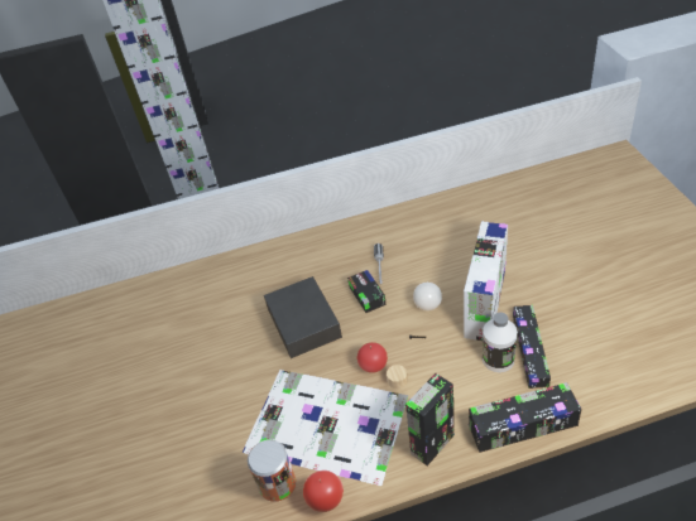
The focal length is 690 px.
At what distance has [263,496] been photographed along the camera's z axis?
133.4 cm

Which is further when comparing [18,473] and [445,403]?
[18,473]

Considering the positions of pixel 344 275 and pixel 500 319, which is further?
pixel 344 275

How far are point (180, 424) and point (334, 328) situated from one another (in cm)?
38.9

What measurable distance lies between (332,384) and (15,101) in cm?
183.5

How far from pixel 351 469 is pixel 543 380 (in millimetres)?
434

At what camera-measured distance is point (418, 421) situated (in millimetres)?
1250

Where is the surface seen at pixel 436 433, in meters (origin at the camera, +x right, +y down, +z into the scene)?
(0.167, 0.327, 1.306)

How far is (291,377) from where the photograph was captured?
1536 millimetres

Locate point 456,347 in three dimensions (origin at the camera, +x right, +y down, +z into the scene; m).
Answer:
(0.243, 0.195, 1.540)

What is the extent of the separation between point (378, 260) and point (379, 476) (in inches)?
22.73

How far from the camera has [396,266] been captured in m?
1.738

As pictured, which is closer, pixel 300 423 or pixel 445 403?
pixel 445 403

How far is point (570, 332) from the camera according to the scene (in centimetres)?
153.2

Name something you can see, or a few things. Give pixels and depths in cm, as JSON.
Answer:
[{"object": "box", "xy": [431, 419], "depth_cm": 125.5}]

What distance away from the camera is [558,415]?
1.323 m

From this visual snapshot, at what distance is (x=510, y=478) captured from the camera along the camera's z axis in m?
2.246

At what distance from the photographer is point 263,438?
143.7 centimetres
